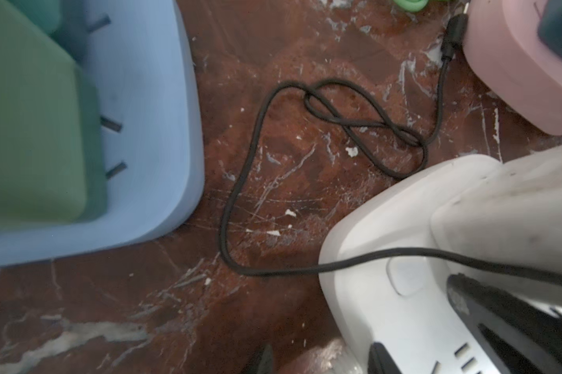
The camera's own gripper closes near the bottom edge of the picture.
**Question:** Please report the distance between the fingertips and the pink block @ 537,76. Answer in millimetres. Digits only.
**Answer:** 161

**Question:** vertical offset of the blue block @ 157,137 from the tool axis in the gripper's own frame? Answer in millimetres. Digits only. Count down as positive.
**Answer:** -69

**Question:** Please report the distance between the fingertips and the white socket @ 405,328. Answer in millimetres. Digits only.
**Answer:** 35

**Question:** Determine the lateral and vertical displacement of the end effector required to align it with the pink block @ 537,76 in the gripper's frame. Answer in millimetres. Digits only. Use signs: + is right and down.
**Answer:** 110, -83

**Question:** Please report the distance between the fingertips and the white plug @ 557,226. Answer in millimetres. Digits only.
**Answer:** 80

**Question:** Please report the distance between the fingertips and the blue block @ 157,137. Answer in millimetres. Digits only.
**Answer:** 88

